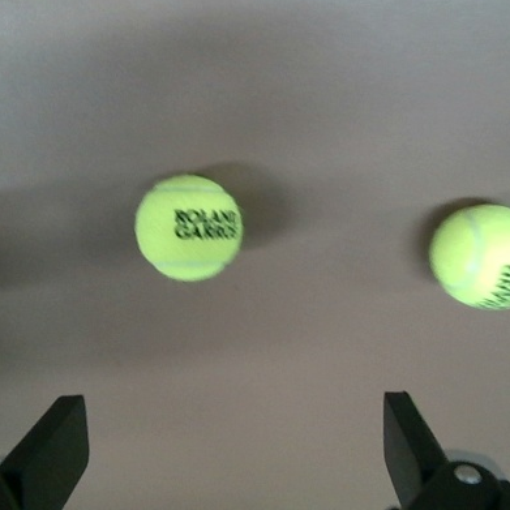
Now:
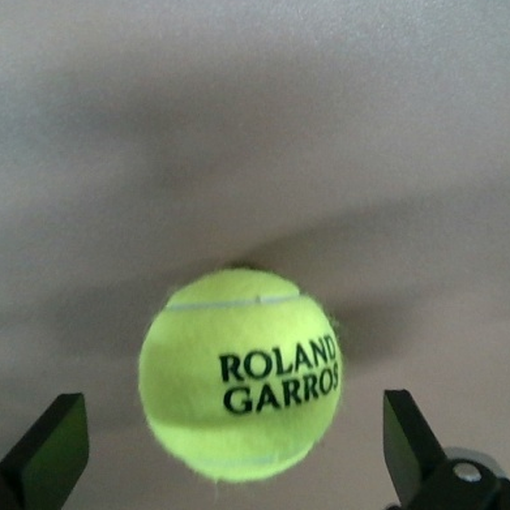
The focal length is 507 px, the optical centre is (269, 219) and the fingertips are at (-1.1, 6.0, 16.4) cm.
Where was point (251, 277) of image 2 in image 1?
[197, 179]
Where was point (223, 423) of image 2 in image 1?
[175, 243]
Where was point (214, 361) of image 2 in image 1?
[172, 213]
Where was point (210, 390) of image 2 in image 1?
[169, 227]
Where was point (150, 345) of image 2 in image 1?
[142, 206]
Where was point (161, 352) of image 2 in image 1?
[146, 209]
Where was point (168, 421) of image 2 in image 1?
[148, 241]
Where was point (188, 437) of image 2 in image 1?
[157, 249]
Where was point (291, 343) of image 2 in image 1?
[210, 209]
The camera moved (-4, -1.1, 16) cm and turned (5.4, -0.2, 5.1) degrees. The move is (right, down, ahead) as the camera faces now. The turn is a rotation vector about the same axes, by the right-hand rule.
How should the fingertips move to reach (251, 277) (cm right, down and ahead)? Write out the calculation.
Same point in image 1: (197, 179)
Lens distortion: small
Corrected for the turn = (197, 179) rotated by (-5.4, 0.2, -5.1) degrees = (198, 233)
Shift in x = 198 − 251 = -53 px
Pixels from centre = 198 − 269 = -71 px
Depth = (focal length × move right − pixels from centre × move ahead) / shift = (507 × (-4) − (-71) × 16) / (-53) = (-2028 − (-1136)) / (-53) = -892 / (-53) = 16.8 cm
Right of the camera = (x − centre x) × depth / focal length = (251 − 269) × 16.8 / 507 = -0.6 cm
Down from the camera = (y − centre y) × depth / focal length = (277 − 219) × 16.8 / 507 = 1.9 cm
From the fingertips = (right, down, depth) − fingertips = (-0.6, 1.9, 16.8) − (-1.1, 6.0, 16.4) = (0.5, -4.1, 0.4) cm
Between the fingers? no
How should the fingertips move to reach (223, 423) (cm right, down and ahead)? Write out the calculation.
Same point in image 1: (175, 243)
Lens distortion: small
Corrected for the turn = (175, 243) rotated by (-5.4, 0.2, -5.1) degrees = (181, 299)
Shift in y = 299 − 423 = -124 px
Pixels from centre = 299 − 219 = 80 px
Depth = (focal length × move down − pixels from centre × move ahead) / shift = (507 × (-1.1) − 80 × 16) / (-124) = (-557.7 − 1280) / (-124) = -1837.7 / (-124) = 14.8 cm
Right of the camera = (x − centre x) × depth / focal length = (223 − 269) × 14.8 / 507 = -1.3 cm
Down from the camera = (y − centre y) × depth / focal length = (423 − 219) × 14.8 / 507 = 6.0 cm
From the fingertips = (right, down, depth) − fingertips = (-1.3, 6.0, 14.8) − (-1.1, 6.0, 16.4) = (-0.2, 0.0, -1.6) cm
Between the fingers? yes
